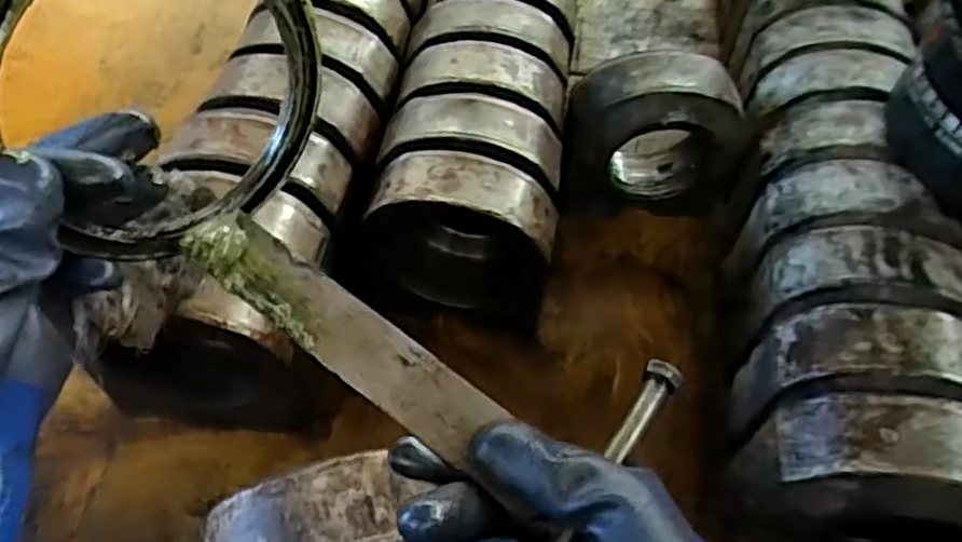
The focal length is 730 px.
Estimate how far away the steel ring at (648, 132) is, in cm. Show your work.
Edges: (565, 132), (752, 132)
Real span ≈ 25.1 cm
Span in the image = 752 − 565 = 187 px
Distance = focal length × real span ÷ span in the image = 730 × 25.1 ÷ 187 = 98.0 cm
